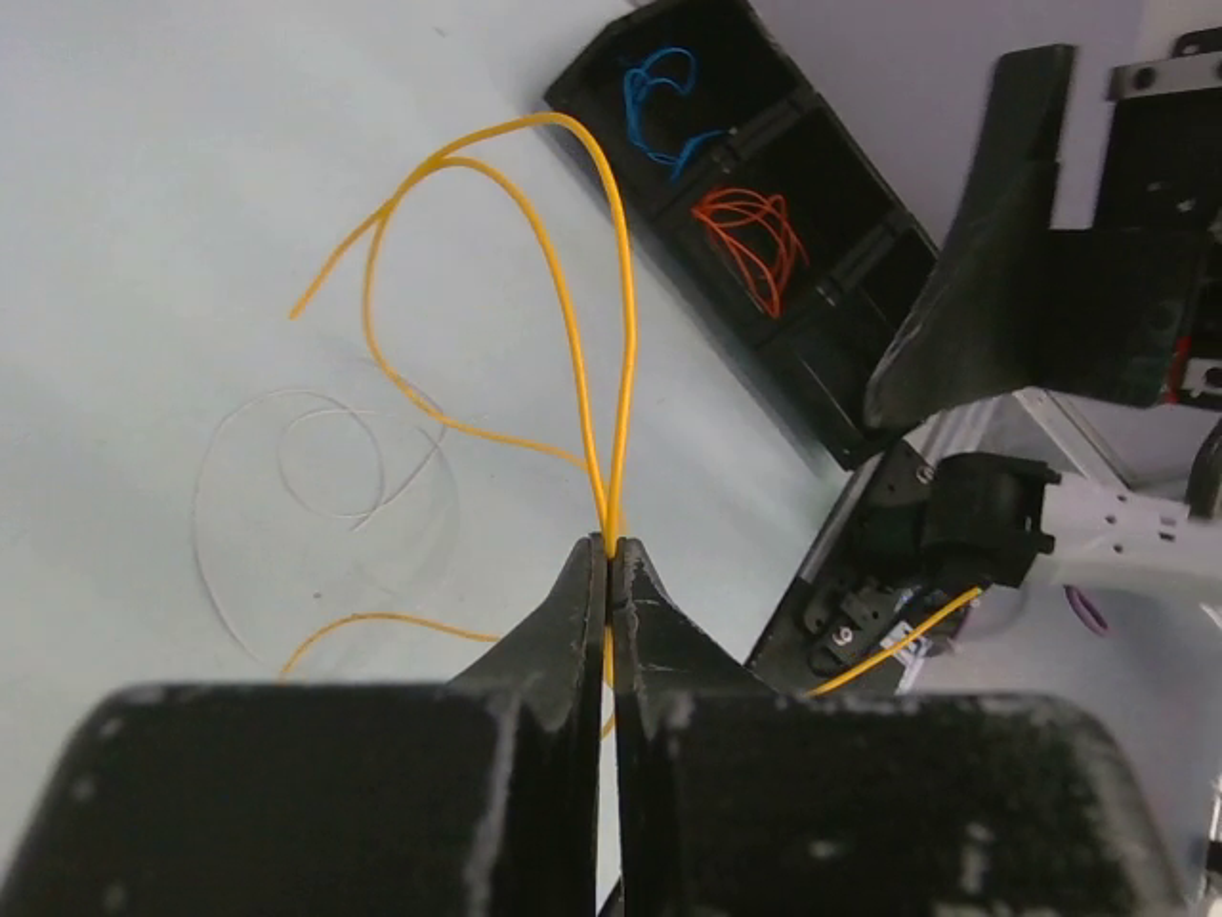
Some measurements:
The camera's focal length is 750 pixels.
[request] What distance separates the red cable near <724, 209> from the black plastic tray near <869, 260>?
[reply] 5.0 inches
